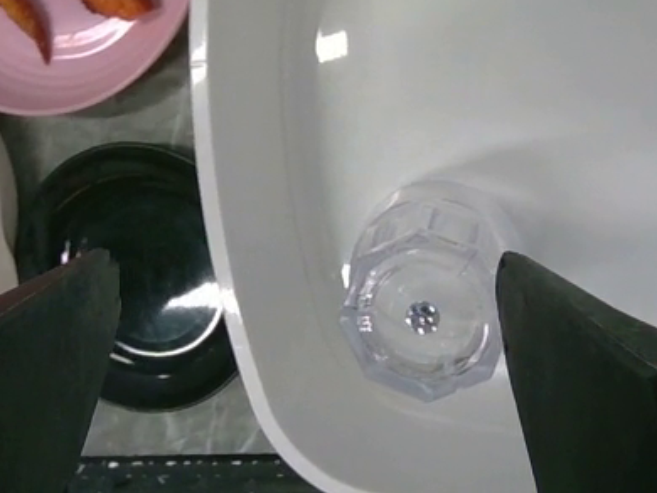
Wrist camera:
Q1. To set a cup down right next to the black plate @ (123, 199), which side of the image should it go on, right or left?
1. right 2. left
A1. 2

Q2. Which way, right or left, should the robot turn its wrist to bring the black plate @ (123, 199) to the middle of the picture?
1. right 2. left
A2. 2

